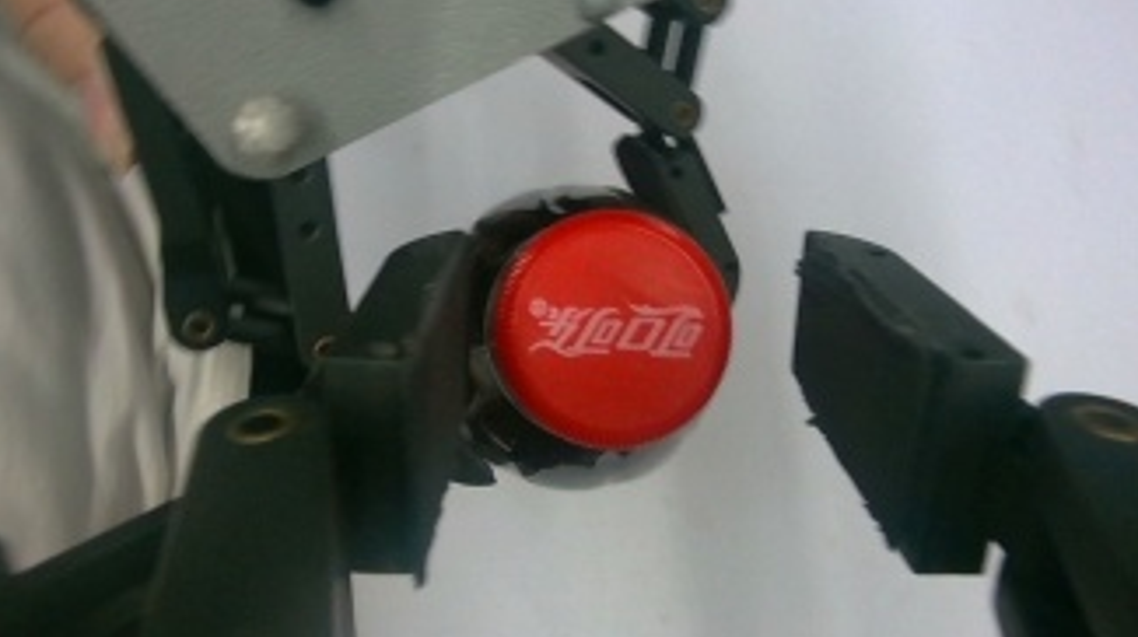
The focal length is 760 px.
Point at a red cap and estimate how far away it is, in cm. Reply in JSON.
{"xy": [611, 309], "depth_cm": 9.6}
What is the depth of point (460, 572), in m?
0.29
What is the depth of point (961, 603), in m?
0.29
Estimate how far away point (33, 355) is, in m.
0.26
